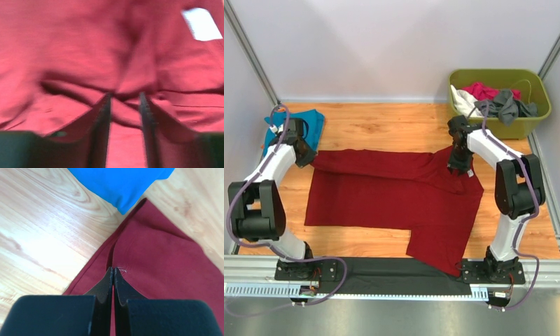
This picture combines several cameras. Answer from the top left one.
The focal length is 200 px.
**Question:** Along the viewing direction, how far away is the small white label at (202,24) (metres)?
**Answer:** Roughly 0.147 m.

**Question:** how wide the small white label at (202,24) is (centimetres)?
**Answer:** Roughly 1.7 cm.

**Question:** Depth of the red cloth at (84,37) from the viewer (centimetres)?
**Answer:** Roughly 14.3 cm.

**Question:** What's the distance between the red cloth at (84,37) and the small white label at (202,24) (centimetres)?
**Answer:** Roughly 8.9 cm.

